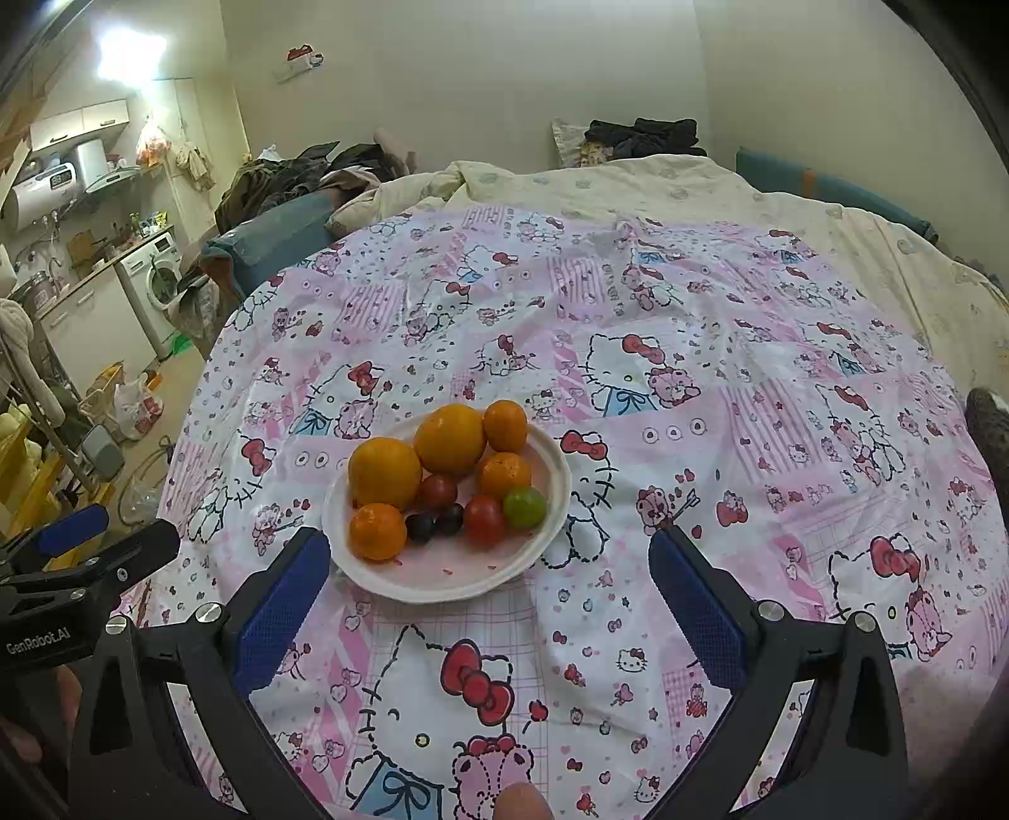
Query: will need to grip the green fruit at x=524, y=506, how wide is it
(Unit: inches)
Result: 1.2 inches.
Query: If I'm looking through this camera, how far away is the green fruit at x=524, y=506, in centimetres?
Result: 26.9 centimetres.
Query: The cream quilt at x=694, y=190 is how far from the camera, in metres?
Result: 0.890 metres.
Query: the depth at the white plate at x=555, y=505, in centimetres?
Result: 27.4 centimetres.
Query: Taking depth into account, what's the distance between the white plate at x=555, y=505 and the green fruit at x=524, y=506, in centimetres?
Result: 2.4 centimetres.
